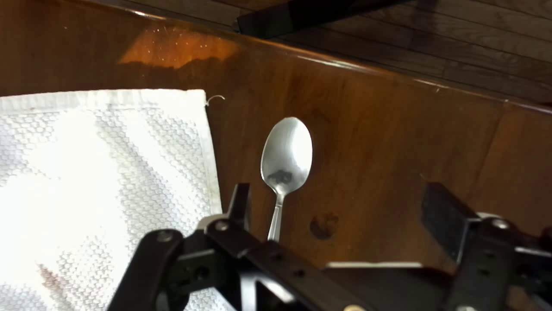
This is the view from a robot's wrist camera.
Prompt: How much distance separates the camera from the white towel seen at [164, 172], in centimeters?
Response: The white towel seen at [164, 172] sits about 22.1 cm away.

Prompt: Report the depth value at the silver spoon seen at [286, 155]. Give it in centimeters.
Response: 21.4 cm or so.

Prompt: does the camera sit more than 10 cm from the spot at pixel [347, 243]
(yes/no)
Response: yes

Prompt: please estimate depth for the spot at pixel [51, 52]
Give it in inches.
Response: Maybe 8.3 in.

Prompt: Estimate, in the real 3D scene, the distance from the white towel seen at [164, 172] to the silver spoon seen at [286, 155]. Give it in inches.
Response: Roughly 3.4 in.

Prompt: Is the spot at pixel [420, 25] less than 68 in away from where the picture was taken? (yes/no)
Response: yes

